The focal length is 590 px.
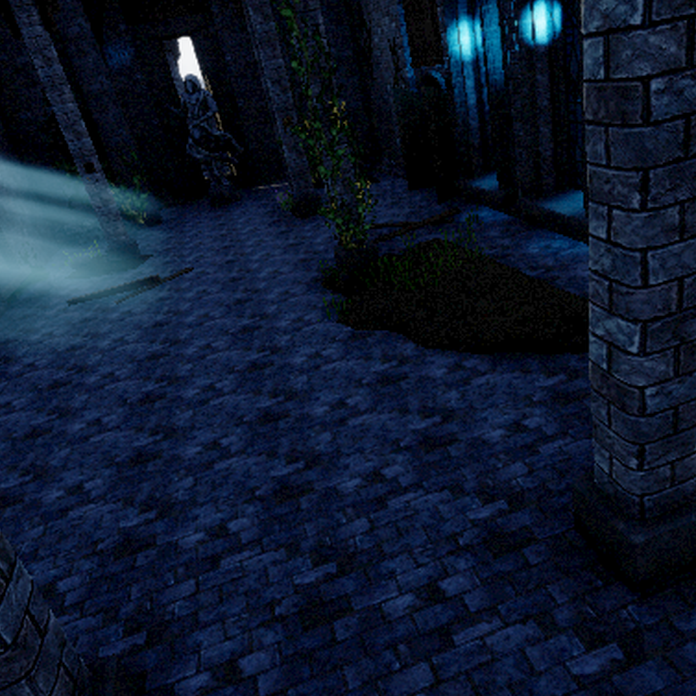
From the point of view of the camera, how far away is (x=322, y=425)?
6.61 meters

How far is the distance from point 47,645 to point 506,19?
11051 millimetres

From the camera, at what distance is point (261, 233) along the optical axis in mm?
15707

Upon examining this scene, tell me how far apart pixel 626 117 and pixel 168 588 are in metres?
4.66

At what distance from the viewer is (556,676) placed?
347 cm

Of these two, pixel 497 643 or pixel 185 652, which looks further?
pixel 185 652

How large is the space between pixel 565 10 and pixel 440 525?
8656 millimetres

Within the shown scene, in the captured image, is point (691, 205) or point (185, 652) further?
point (185, 652)

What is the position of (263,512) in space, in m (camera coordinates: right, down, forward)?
(-0.77, 1.53, 5.49)

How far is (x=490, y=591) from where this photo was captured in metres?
4.12

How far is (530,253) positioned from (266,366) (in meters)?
5.01

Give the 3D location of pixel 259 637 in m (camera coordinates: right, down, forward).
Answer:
(-0.63, 2.09, 4.24)

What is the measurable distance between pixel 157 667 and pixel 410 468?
2.63 metres

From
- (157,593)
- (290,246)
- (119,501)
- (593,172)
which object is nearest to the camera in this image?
(593,172)

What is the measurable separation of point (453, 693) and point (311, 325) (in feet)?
20.9

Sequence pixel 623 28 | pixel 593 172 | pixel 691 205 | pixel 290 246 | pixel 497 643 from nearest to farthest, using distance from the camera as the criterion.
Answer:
pixel 623 28, pixel 691 205, pixel 593 172, pixel 497 643, pixel 290 246

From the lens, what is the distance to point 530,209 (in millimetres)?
10695

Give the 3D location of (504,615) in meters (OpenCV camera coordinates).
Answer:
(1.07, 1.82, 3.92)

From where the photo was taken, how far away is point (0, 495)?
22.3 ft

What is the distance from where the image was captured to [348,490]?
216 inches

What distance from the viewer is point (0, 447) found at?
7850 millimetres

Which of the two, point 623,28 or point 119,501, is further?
point 119,501

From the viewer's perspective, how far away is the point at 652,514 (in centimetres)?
370
